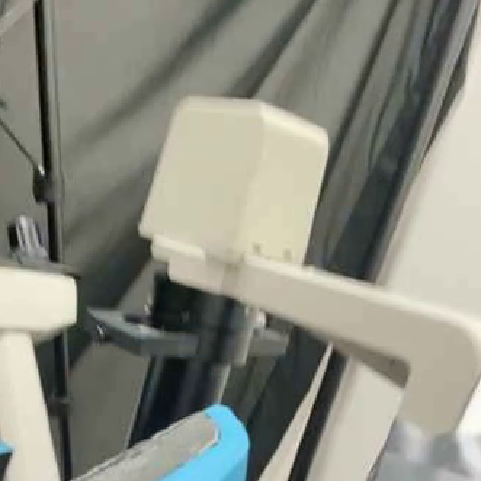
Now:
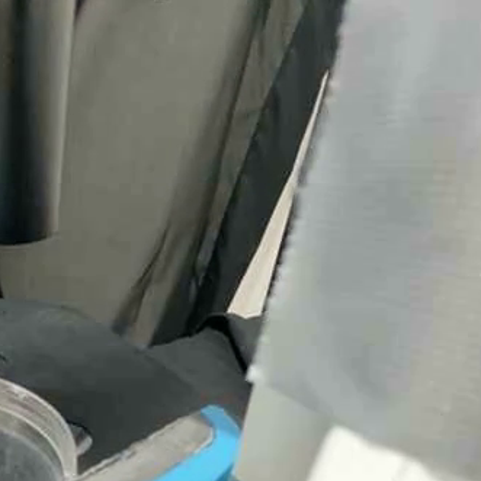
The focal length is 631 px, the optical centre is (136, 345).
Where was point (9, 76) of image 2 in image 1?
[198, 401]
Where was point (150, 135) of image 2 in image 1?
hidden
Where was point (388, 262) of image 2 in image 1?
out of view
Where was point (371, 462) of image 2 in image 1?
out of view
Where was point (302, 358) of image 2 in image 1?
out of view
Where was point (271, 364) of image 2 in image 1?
out of view
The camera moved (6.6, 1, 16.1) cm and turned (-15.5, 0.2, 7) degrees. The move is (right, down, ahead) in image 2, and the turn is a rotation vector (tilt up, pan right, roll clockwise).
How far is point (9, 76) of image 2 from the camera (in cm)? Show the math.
Match in image 1: (198, 401)
Lens distortion: small
Corrected for the turn = (198, 401) rotated by (15.5, -0.2, -7) degrees = (193, 221)
Disparity in x = 193 − 9 = 184 px
Pixels from centre = 193 − 136 = 57 px
Depth = (focal length × move right − pixels from centre × move ahead) / disparity = (631 × 6.6 − 57 × 16.1) / 184 = (4164.6 − 917.7) / 184 = 3246.9 / 184 = 17.6 cm
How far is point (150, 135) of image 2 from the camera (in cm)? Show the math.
Match in image 1: hidden, so can't triangulate
Estimated depth ≈ 92.6 cm
